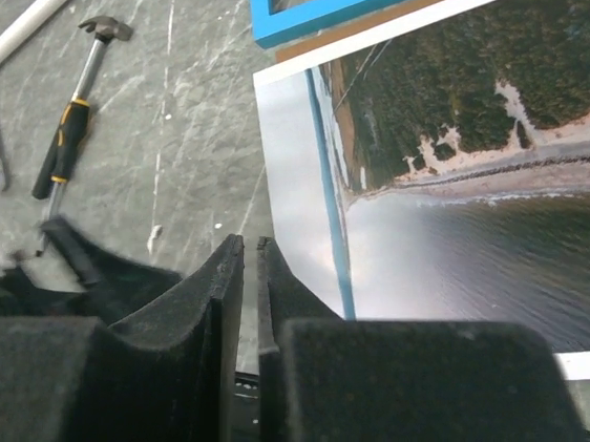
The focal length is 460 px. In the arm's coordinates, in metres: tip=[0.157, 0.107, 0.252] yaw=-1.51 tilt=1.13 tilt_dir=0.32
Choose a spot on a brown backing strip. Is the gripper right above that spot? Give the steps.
Brown backing strip: at (417, 3)
Going straight down, the gripper lands at: (411, 265)
Error right in the image ≈ 0.019 m
Error up in the image ≈ 0.223 m
Image right, in the arm's axes = (cos(yaw), sin(yaw)) = (cos(-1.51), sin(-1.51)) = (0.061, -0.998)
Image up, in the arm's axes = (-sin(yaw), cos(yaw)) = (0.998, 0.061)
Move = error right × image right + error up × image up = 0.019 × (0.061, -0.998) + 0.223 × (0.998, 0.061) = (0.224, -0.005) m
Goal = tip + move = (0.157, 0.107) + (0.224, -0.005) = (0.381, 0.102) m
Length of the move = √(0.224² + (-0.005)²) = 0.224 m
Lined up (within 0.02 m)? 0.224 ≥ 0.02, so no
